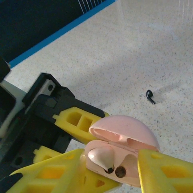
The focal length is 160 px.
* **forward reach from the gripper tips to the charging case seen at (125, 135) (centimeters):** 0.6
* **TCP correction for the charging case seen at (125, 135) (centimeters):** right: 0.8, then up: 1.1
